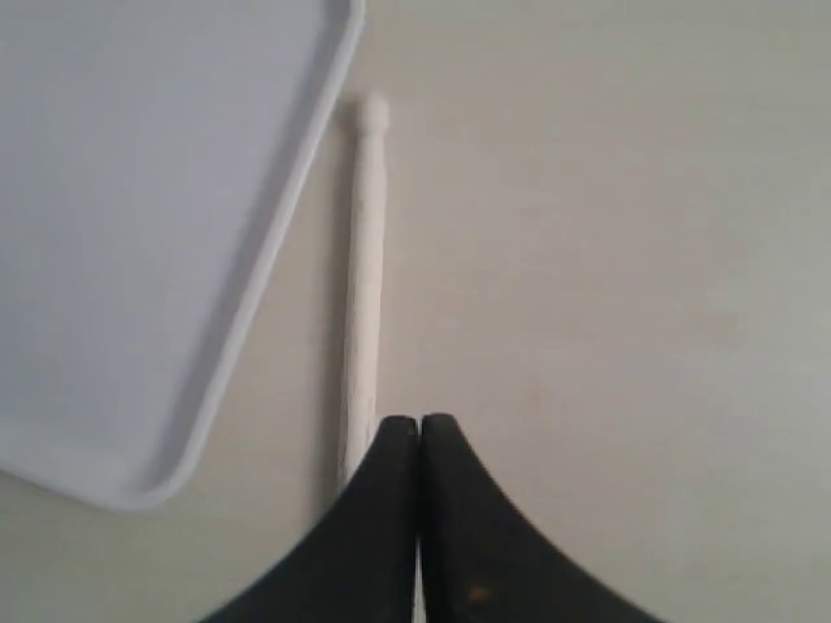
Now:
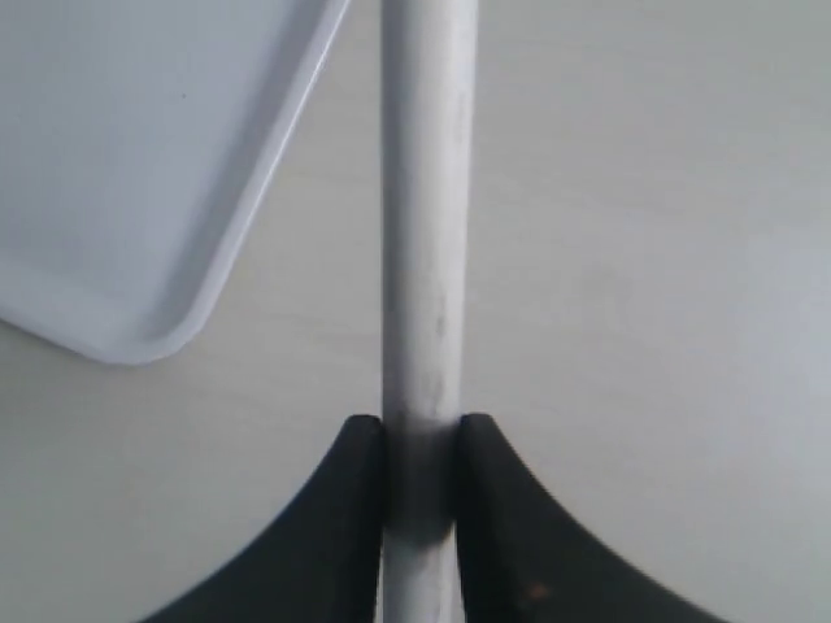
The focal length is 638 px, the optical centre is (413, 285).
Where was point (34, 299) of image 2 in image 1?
[54, 461]
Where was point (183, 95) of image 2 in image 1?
[161, 277]
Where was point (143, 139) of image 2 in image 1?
[132, 318]
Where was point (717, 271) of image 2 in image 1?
[646, 377]
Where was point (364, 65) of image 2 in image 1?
[308, 234]
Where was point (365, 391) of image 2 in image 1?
hidden
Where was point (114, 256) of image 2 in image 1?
[116, 418]
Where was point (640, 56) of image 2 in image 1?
[546, 196]
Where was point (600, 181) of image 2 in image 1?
[526, 307]
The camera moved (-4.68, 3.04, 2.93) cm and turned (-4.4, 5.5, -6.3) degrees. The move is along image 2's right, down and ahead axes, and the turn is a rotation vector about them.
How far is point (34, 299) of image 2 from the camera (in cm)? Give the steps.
Same point in image 1: (54, 461)
Lens distortion: small
Corrected for the turn = (54, 461) rotated by (4.4, -5.5, 6.3) degrees = (-40, 373)
Parallax in x = -40 - 34 = -74 px
Pixels from centre = -40 - 413 = -453 px
Depth = (focal length * move right - pixels from centre * move ahead) / parallax = (638 * (-4.68) - (-453) * 2.93) / (-74) = (-2985.84 - (-1327.29)) / (-74) = -1658.55 / (-74) = 22.4 cm
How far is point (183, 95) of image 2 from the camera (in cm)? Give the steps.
Same point in image 1: (161, 277)
Lens distortion: small
Corrected for the turn = (161, 277) rotated by (4.4, -5.5, 6.3) degrees = (91, 194)
Parallax in y = 194 - 95 = 99 px
Pixels from centre = 194 - 285 = -91 px
Depth = (focal length * move down - pixels from centre * move ahead) / parallax = (638 * 3.04 - (-91) * 2.93) / 99 = (1939.52 - (-266.63)) / 99 = 2206.15 / 99 = 22.3 cm
